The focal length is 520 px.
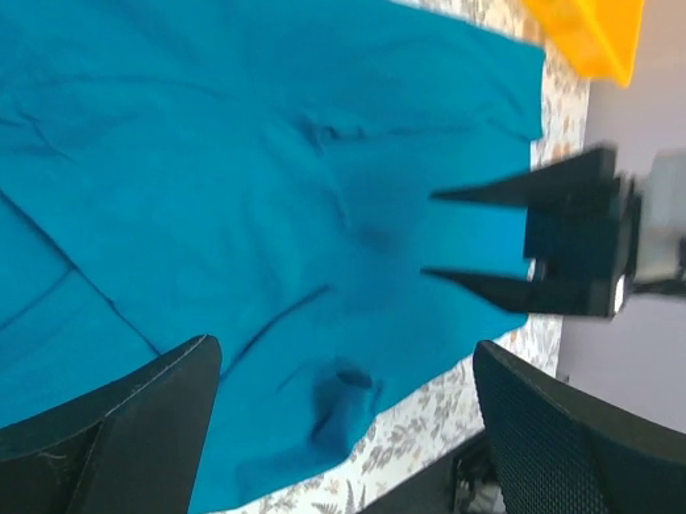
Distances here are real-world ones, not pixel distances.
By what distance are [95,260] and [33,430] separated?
184 millimetres

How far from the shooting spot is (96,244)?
0.246 metres

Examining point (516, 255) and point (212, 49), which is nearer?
point (212, 49)

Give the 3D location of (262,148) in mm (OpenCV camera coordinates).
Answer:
(-48, -65, 316)

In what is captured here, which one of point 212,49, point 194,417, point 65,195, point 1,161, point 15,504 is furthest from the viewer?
point 212,49

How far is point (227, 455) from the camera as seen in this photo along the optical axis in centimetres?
31.6

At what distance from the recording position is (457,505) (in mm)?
589

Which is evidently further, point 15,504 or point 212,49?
point 212,49

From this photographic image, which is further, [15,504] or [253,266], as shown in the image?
[253,266]

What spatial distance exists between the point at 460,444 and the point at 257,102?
459 mm

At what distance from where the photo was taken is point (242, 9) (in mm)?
293

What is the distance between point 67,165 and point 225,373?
5.74 inches

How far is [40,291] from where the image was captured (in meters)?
0.231

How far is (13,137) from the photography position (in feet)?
0.711

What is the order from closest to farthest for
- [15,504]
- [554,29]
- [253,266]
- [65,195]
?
[15,504], [65,195], [253,266], [554,29]

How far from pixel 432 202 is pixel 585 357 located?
1.763 ft

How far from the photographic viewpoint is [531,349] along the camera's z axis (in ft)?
2.398

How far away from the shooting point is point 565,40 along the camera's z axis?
0.634 meters

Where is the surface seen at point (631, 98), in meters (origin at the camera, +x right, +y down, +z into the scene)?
(0.431, -0.236, 0.774)

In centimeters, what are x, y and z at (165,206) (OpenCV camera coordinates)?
(-9.3, -2.6, 27.2)

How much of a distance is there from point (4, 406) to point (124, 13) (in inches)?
7.30

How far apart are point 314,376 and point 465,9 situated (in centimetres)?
36.1

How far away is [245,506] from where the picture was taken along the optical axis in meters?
0.344
